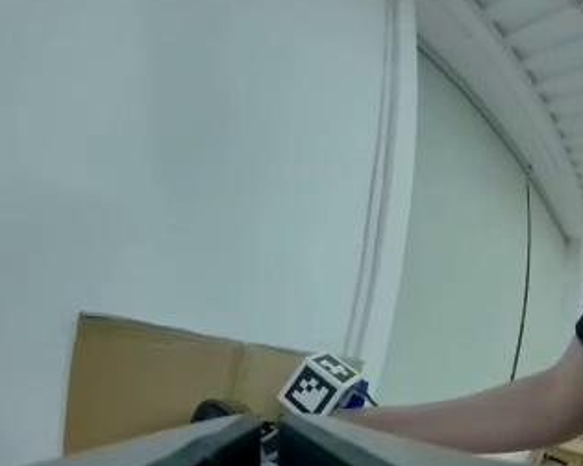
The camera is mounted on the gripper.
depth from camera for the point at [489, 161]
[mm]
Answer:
1538 millimeters.
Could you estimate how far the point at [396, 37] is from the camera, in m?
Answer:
0.911 meters.
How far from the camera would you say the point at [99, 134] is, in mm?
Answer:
433 millimeters.
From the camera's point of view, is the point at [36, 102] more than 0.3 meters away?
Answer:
Yes.
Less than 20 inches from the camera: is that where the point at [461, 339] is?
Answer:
No.
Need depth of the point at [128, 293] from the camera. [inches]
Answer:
16.7 inches.
